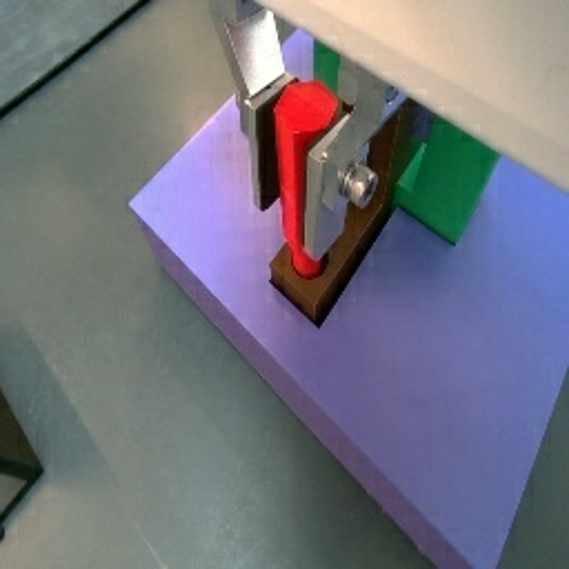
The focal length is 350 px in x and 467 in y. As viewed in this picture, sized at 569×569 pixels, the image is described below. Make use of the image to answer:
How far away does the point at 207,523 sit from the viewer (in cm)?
19.4

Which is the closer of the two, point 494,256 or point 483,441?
point 483,441

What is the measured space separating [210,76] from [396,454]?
1.022 ft

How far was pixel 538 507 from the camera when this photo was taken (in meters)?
0.185

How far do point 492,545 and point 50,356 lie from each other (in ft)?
0.880

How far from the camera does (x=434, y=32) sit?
0.063 m

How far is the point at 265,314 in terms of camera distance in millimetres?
180

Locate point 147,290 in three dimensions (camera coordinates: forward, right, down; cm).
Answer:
(25.5, -9.6, 0.3)

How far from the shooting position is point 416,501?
0.142 meters

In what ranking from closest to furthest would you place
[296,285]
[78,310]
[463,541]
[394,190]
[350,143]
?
[350,143]
[463,541]
[296,285]
[394,190]
[78,310]

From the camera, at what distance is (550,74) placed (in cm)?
5.4

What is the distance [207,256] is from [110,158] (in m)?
0.176

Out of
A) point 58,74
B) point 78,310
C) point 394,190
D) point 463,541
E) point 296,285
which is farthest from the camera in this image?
point 58,74

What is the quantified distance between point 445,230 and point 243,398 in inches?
5.49

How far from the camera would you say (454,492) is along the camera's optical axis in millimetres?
142

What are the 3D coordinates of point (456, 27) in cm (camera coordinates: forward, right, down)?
(6.0, 3.1, -3.4)

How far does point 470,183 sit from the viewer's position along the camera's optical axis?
0.530 ft

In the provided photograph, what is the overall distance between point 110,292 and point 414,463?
22.0 centimetres

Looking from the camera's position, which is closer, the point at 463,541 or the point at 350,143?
the point at 350,143

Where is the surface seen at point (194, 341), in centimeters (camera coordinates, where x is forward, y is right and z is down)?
(23.7, -5.7, 2.9)

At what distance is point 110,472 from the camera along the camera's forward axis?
0.683 feet

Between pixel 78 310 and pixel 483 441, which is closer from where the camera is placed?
pixel 483 441

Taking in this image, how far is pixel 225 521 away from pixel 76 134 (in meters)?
0.295
